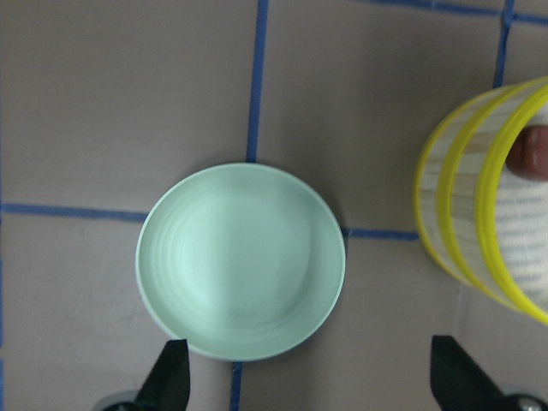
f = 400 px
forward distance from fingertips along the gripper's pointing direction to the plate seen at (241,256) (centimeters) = 24.3
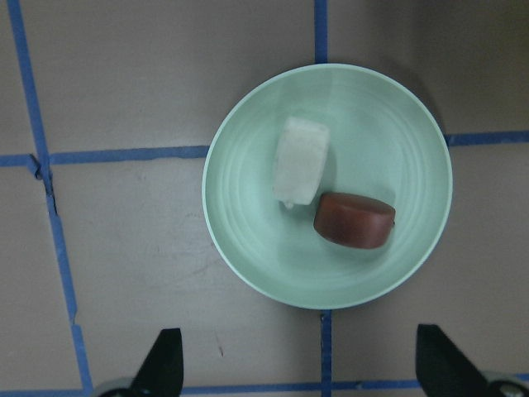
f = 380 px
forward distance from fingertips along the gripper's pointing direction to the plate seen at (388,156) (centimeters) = 16.9
